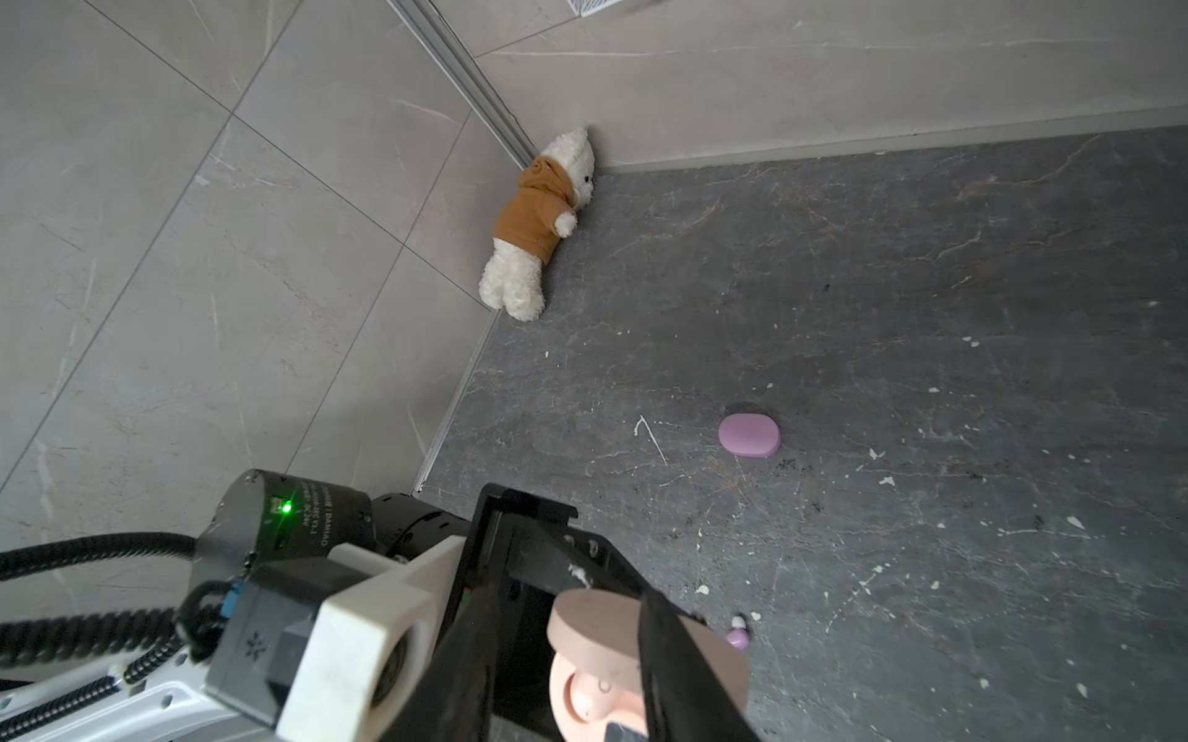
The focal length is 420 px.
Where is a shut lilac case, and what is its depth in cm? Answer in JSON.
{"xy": [750, 436], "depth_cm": 43.2}
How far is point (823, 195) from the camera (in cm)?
50.4
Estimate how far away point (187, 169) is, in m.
0.486
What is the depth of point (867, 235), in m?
0.461
